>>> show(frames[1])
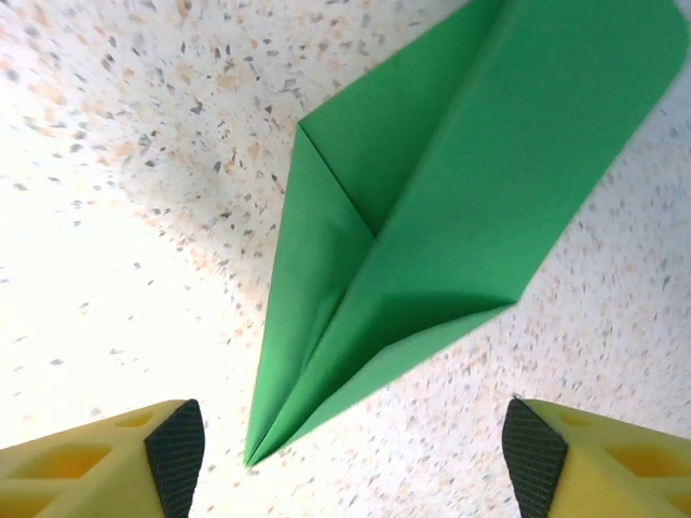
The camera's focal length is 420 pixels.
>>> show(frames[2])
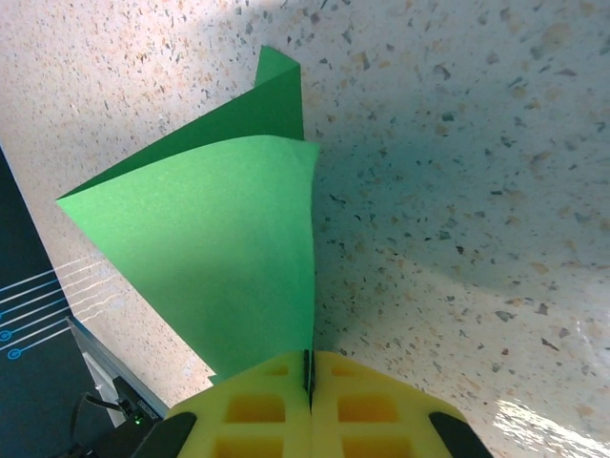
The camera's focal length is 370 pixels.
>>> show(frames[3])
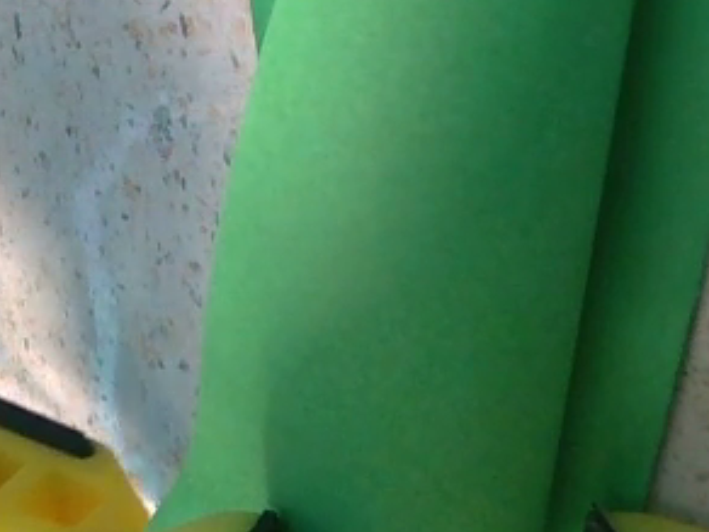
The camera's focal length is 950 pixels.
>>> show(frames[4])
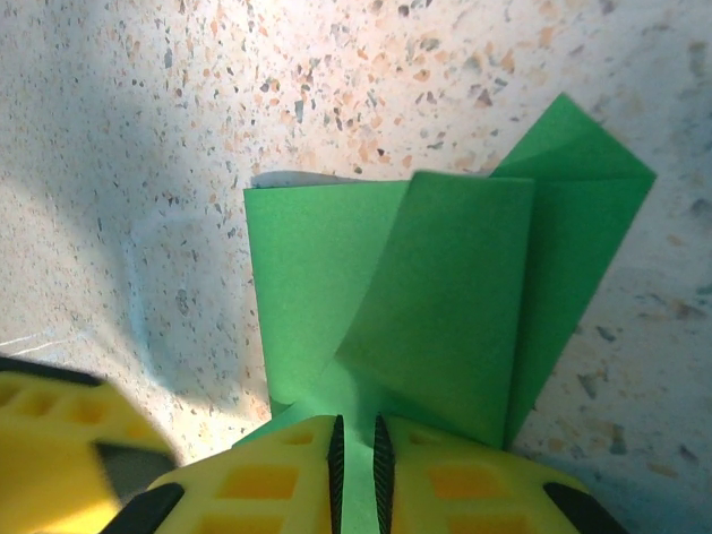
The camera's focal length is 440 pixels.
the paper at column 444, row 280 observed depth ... 7.4 centimeters
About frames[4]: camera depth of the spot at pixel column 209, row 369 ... 13.9 centimeters
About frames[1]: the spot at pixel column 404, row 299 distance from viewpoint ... 14.2 centimeters
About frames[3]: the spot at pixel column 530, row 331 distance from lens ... 8.0 centimeters
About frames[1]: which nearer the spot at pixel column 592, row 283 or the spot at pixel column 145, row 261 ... the spot at pixel column 145, row 261
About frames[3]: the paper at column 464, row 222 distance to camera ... 7.5 centimeters
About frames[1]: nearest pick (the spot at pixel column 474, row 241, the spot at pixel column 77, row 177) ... the spot at pixel column 77, row 177
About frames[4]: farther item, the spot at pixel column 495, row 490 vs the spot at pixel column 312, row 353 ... the spot at pixel column 312, row 353
